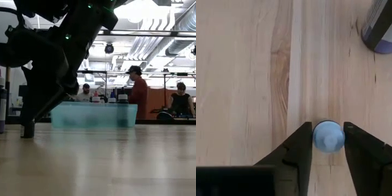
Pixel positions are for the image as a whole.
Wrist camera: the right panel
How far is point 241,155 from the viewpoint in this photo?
0.432ft

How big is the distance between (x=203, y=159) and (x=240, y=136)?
0.107 ft

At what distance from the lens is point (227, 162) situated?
0.435 ft

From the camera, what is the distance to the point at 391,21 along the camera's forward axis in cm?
8.7

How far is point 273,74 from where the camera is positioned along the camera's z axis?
13.5 cm

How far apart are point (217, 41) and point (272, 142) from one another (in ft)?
0.295

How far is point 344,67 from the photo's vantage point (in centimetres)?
12.8

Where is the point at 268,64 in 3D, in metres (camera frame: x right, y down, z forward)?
(-0.019, -0.025, 0.137)

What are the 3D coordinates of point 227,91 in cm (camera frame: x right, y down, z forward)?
(-5.0, -0.5, 13.9)

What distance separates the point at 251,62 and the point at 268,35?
0.025 metres

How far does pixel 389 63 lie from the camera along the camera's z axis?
123 mm

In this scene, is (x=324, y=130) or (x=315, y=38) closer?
(x=324, y=130)

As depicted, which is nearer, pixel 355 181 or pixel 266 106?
pixel 355 181

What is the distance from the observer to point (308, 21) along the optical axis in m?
0.136

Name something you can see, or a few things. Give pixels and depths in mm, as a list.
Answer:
- tiny food coloring bottle (328,135): 90 mm

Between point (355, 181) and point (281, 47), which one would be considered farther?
point (281, 47)

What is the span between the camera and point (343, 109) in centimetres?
12.4
